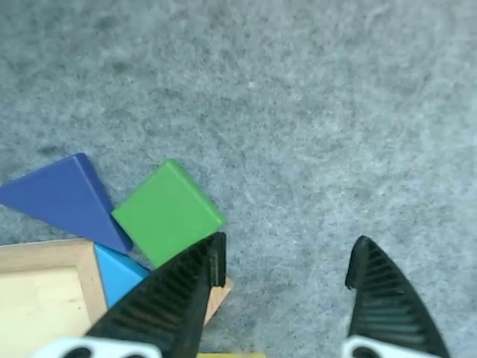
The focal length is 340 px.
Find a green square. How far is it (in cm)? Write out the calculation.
Location: (168, 215)
Edge pixels: (136, 243), (199, 188)
Size in the image = sqrt((199 - 136)^2 + (243 - 188)^2) = 84 px
True size: about 3.5 cm
Depth = focal length * true size / size in the image = 340 * 3.5 / 84 = 14.2 cm
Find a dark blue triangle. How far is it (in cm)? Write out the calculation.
Location: (63, 194)
Edge pixels: (61, 228), (89, 161)
Size in the image = sqrt((89 - 61)^2 + (228 - 161)^2) = 73 px
True size: about 3.1 cm
Depth = focal length * true size / size in the image = 340 * 3.1 / 73 = 14.4 cm
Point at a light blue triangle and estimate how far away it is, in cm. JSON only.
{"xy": [121, 272], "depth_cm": 14.8}
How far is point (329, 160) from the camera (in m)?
0.140
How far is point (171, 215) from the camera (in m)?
0.138
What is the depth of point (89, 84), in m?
0.140
